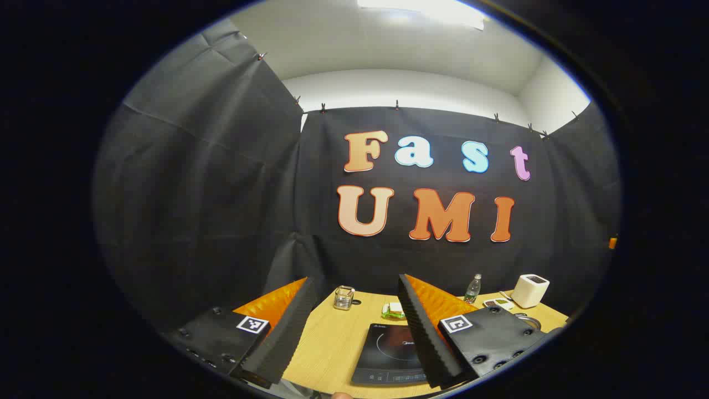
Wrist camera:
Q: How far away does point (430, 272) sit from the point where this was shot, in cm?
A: About 87.1 cm
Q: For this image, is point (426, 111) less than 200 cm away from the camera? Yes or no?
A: Yes
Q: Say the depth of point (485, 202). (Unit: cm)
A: About 84.4 cm
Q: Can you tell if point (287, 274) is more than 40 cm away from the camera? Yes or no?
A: Yes
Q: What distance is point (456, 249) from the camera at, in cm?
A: About 85.7 cm
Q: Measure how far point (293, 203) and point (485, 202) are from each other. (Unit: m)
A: About 1.164 m
